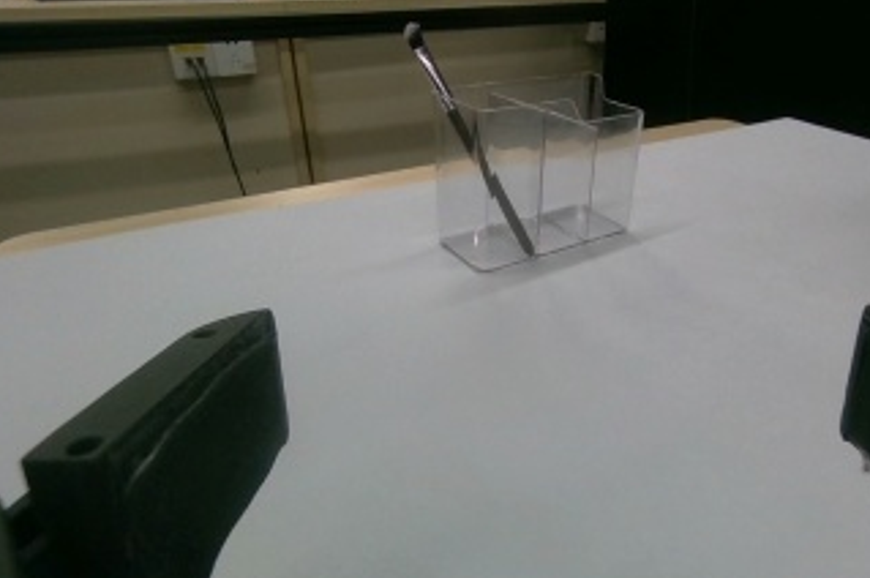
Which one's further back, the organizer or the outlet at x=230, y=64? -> the outlet
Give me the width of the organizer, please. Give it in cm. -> approx. 13.2 cm
